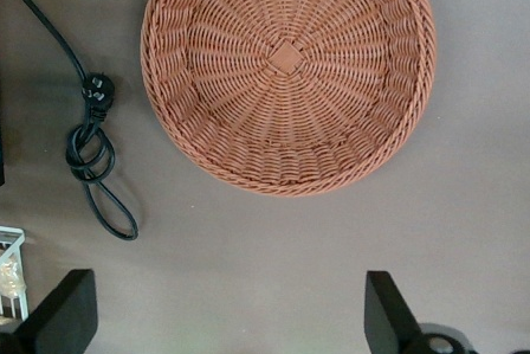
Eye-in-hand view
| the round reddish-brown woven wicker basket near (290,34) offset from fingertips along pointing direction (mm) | 346 |
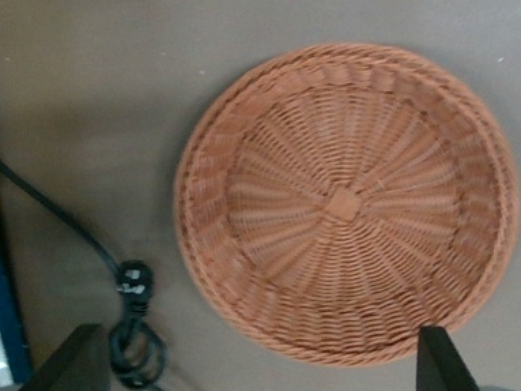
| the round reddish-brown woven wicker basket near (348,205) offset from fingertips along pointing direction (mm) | 328 |
